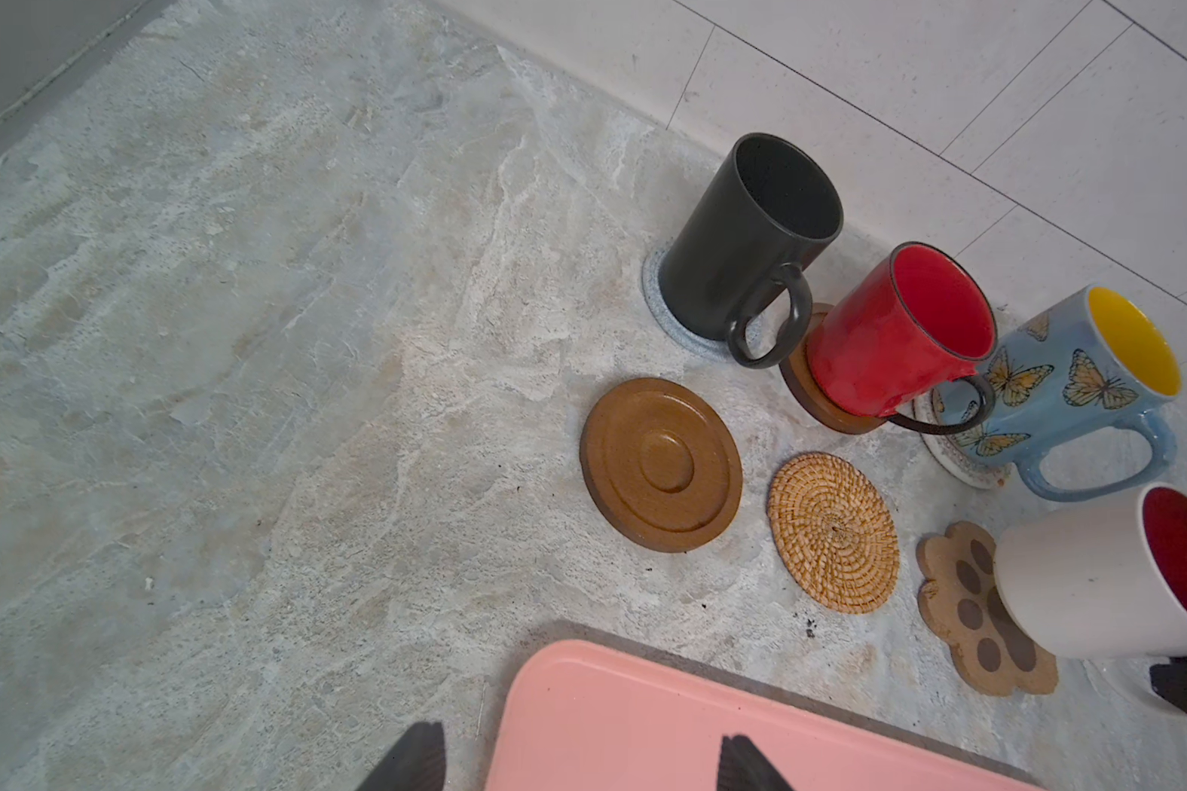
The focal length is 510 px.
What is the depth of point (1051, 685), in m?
0.37
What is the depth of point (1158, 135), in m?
0.42
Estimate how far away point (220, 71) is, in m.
0.34
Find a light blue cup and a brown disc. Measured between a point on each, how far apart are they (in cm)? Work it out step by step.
Light blue cup: pixel (1083, 370), depth ≈ 33.6 cm
Brown disc: pixel (656, 445), depth ≈ 33.1 cm
Gap across the image ≈ 28.8 cm
Depth gap = 33.6 - 33.1 = 0.5 cm
Straight-line distance = √(gap across the image² + depth gap²) = √(28.8² + 0.5²) = 28.8 cm
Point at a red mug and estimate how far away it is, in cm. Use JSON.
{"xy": [907, 336], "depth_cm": 32.4}
